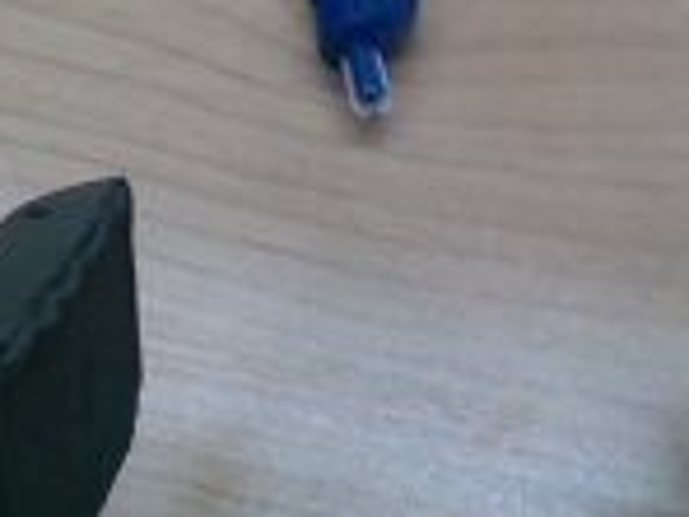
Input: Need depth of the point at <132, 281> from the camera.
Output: 9.4 cm or so.
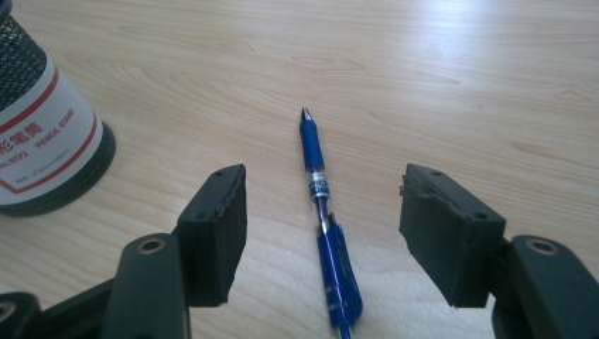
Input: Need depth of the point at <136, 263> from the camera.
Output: 6.1 cm or so.
